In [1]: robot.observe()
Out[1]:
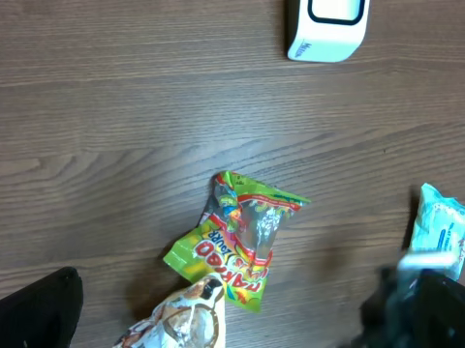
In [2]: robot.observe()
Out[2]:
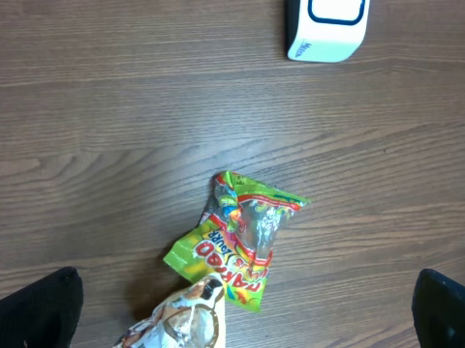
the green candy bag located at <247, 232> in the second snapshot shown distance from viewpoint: 37 cm
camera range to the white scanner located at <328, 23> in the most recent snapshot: 37 cm
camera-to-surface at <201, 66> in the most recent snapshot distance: 41 cm
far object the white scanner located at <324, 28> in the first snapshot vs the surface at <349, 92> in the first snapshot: The surface at <349, 92> in the first snapshot
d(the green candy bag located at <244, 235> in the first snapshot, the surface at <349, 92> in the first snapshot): 26 cm
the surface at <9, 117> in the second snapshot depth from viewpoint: 38 cm
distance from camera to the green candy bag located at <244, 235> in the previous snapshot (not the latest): 37 cm
